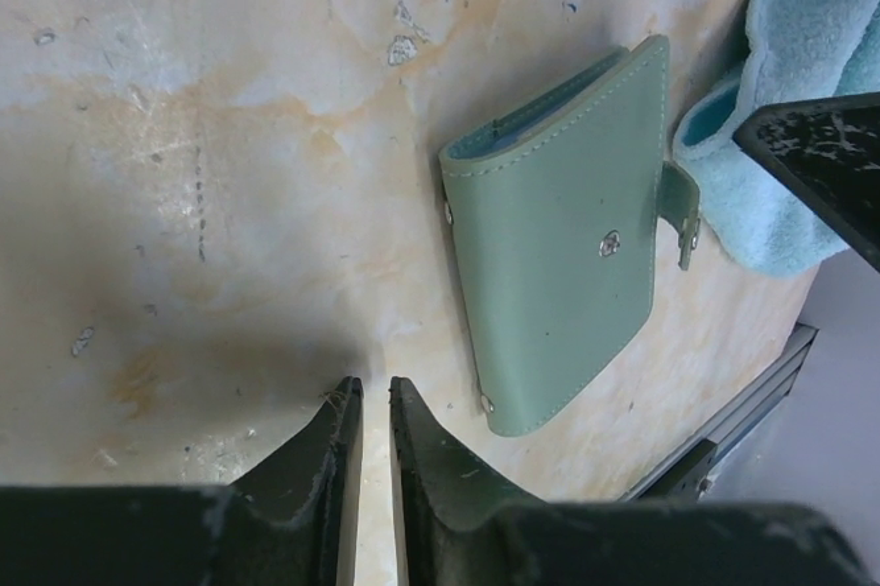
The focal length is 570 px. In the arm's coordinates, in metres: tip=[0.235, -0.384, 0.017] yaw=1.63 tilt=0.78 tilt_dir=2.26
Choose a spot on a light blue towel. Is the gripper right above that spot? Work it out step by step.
Light blue towel: at (831, 46)
Going straight down, the gripper lands at: (358, 380)
Gap right in the picture ~ 0.187 m
Gap up in the picture ~ 0.082 m
Picture right, in the arm's axes = (cos(yaw), sin(yaw)) = (cos(1.63), sin(1.63)) = (-0.059, 0.998)
Picture up, in the arm's axes = (-sin(yaw), cos(yaw)) = (-0.998, -0.059)
Move = gap right * picture right + gap up * picture up = 0.187 * (-0.059, 0.998) + 0.082 * (-0.998, -0.059) = (-0.093, 0.182) m
Target = tip + move = (0.235, -0.384) + (-0.093, 0.182) = (0.142, -0.202) m
Distance to move = sqrt((-0.093)**2 + 0.182**2) = 0.204 m
Lined up (within 0.02 m)? 0.204 >= 0.02, so no
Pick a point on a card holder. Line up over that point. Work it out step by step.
Card holder: at (564, 185)
Going straight down, the gripper lands at: (358, 380)
Gap right in the picture ~ 0.049 m
Gap up in the picture ~ 0.049 m
Picture right, in the arm's axes = (cos(yaw), sin(yaw)) = (cos(1.63), sin(1.63)) = (-0.059, 0.998)
Picture up, in the arm's axes = (-sin(yaw), cos(yaw)) = (-0.998, -0.059)
Move = gap right * picture right + gap up * picture up = 0.049 * (-0.059, 0.998) + 0.049 * (-0.998, -0.059) = (-0.052, 0.046) m
Target = tip + move = (0.235, -0.384) + (-0.052, 0.046) = (0.183, -0.338) m
Distance to move = sqrt((-0.052)**2 + 0.046**2) = 0.069 m
Already lined up (within 0.02 m)? 0.069 >= 0.02, so no
